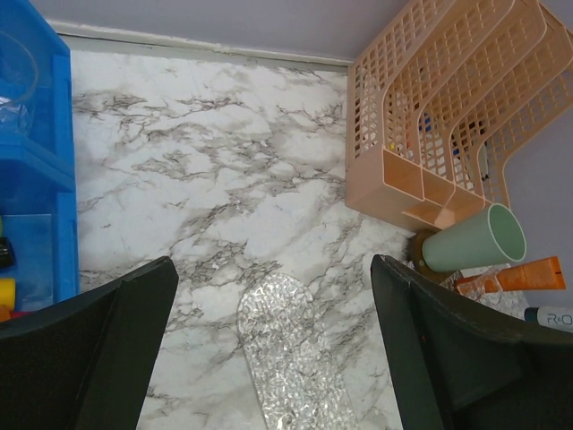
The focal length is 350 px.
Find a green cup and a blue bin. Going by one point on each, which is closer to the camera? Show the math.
Green cup: pixel (486, 239), depth ≈ 47.5 cm
Blue bin: pixel (38, 214), depth ≈ 34.1 cm
Compare the depths: 34.1 < 47.5
Answer: blue bin
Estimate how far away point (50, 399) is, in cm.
7.1
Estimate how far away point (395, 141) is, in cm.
63.1
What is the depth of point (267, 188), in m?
0.500
